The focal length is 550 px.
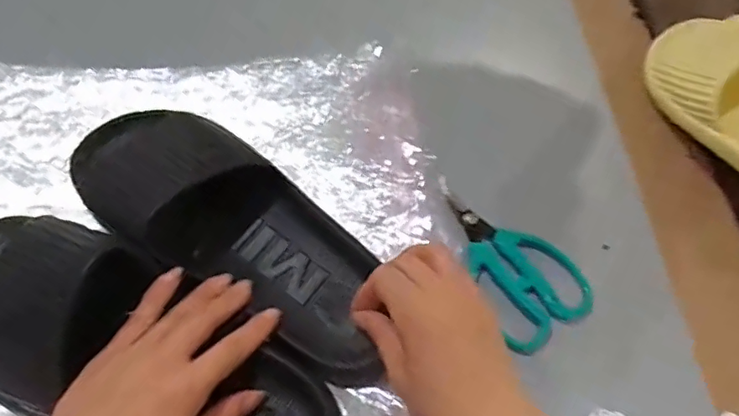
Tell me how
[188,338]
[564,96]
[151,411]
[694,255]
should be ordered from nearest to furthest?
1. [151,411]
2. [188,338]
3. [694,255]
4. [564,96]

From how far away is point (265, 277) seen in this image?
1.240ft

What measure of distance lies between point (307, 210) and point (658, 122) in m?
0.338

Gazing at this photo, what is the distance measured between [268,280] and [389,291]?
0.325 feet

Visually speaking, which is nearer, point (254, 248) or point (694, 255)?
point (254, 248)

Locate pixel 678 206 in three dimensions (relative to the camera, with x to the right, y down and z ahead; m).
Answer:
(0.262, -0.001, 0.466)

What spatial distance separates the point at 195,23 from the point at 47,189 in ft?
1.472

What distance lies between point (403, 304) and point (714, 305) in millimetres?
270

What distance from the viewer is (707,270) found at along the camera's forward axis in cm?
43.4

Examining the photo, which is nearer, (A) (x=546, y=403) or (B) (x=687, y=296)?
(A) (x=546, y=403)

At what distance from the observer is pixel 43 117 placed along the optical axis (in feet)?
1.431

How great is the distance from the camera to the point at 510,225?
426 mm

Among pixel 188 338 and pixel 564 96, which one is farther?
pixel 564 96

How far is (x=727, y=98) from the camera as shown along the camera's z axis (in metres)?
0.443

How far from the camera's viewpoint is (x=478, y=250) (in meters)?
0.412

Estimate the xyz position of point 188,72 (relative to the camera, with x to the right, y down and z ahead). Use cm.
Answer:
(-15.3, -11.5, 46.5)

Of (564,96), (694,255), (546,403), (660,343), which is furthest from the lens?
(564,96)

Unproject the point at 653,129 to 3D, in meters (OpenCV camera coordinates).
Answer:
(0.262, -0.072, 0.505)

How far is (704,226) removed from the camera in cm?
45.1

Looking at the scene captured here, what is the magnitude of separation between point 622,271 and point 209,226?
0.999 ft

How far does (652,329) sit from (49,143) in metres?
0.483

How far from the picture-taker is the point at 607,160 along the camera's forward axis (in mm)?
468

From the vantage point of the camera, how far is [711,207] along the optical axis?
45.9 centimetres
